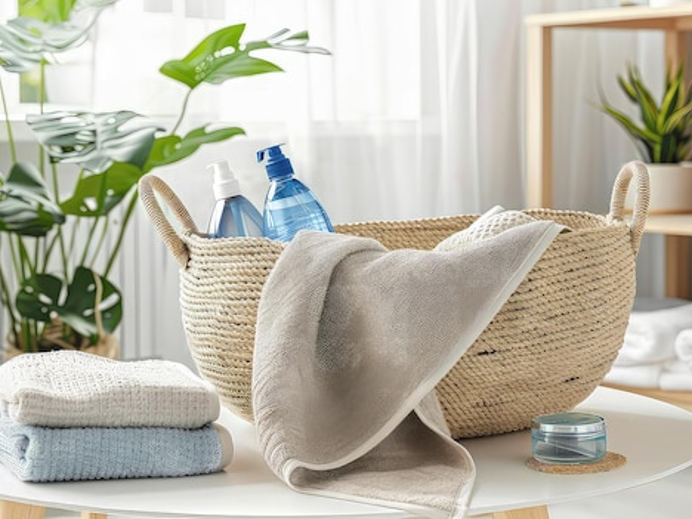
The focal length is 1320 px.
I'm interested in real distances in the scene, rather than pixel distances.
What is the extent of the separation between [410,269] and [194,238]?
0.22 metres

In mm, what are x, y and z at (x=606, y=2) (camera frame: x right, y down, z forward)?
(621, -612, 3157)

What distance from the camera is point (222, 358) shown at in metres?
1.08

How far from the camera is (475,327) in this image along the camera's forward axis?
3.22 ft

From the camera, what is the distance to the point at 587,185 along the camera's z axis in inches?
124

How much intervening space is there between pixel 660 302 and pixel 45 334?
1361mm

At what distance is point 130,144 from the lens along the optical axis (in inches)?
80.8

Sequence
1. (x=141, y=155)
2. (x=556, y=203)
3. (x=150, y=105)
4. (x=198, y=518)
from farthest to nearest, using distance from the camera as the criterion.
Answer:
(x=556, y=203) > (x=150, y=105) > (x=141, y=155) > (x=198, y=518)

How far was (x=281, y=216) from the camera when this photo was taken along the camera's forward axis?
3.71 feet

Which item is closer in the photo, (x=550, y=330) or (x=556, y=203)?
(x=550, y=330)

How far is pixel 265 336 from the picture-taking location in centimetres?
99

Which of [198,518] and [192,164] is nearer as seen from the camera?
[198,518]

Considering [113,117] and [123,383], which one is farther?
[113,117]

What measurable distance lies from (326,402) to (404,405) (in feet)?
0.20

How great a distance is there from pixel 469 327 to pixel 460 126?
1964 millimetres

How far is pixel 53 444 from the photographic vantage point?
0.95 meters

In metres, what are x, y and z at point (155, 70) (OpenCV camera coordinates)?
(-0.36, -0.36, 2.51)

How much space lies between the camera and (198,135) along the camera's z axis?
7.30 feet

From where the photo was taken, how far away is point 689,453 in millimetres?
1029

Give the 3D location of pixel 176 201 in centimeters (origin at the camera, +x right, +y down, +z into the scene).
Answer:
(-15, -5, 118)

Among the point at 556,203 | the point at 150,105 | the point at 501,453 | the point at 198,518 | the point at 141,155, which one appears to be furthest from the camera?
the point at 556,203

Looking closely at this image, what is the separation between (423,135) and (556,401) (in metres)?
1.79

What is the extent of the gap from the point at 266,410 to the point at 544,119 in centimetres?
200
